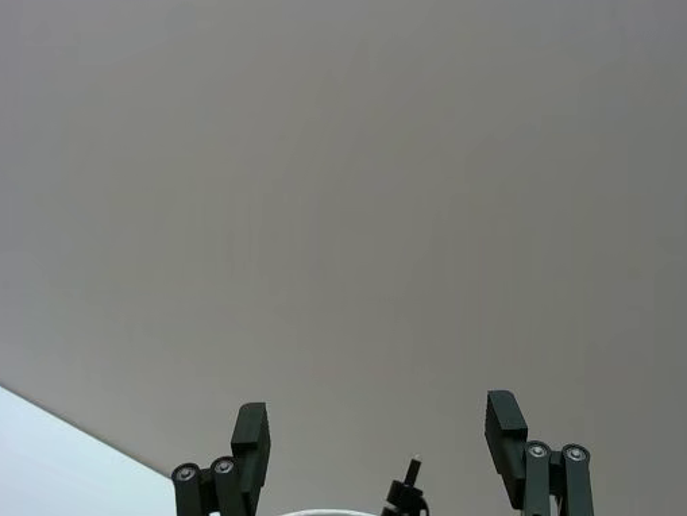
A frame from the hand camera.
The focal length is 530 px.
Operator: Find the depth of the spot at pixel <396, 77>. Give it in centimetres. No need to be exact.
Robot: 26 cm.
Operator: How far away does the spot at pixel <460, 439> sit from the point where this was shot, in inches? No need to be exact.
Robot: 10 in.
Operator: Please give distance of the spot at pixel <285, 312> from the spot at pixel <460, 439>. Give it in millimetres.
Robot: 120 mm.
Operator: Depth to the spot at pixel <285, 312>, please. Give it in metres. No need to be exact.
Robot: 0.31 m.
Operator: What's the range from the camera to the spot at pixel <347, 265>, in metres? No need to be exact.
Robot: 0.29 m.
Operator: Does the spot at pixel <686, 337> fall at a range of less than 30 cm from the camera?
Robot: Yes.
